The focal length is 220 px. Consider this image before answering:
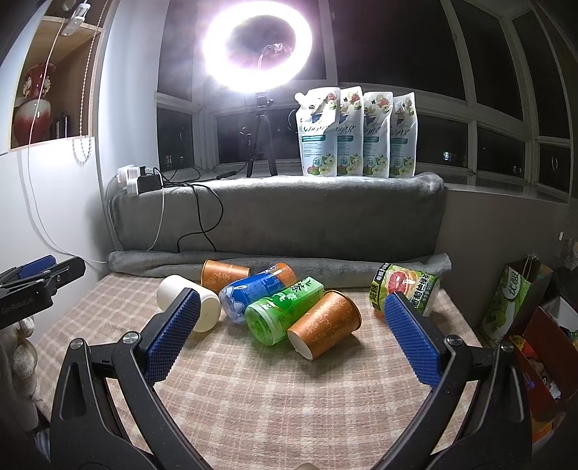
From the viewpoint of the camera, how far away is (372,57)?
884 millimetres

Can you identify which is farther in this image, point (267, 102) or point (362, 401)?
point (267, 102)

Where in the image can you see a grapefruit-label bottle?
[405, 287]

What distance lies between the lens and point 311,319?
26.1 cm

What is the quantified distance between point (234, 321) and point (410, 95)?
61.4cm

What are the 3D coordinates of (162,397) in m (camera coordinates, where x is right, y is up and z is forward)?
(-0.158, -0.208, 0.181)

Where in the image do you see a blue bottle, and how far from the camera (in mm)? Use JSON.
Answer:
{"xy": [253, 291], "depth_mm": 325}

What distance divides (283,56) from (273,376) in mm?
625

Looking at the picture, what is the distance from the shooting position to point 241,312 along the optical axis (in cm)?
30.4

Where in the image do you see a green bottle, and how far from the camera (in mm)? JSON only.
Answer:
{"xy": [282, 311], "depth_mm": 278}

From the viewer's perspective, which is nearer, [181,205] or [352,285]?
[352,285]

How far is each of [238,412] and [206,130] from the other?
1.239 meters

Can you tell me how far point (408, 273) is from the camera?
0.293 meters

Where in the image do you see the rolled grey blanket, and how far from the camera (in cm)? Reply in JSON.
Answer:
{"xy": [325, 266], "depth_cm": 40.6}

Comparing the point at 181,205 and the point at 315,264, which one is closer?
the point at 315,264

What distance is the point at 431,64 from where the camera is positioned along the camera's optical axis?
83.2 cm

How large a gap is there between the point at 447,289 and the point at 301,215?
40.4 centimetres

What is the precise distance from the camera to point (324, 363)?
25.0 cm

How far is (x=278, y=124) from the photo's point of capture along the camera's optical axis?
1100 millimetres

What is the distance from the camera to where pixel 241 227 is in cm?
44.3

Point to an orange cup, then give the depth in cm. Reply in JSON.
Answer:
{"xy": [222, 275], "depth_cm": 37.5}

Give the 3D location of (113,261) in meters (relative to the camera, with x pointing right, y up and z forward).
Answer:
(-0.471, -0.088, 0.449)
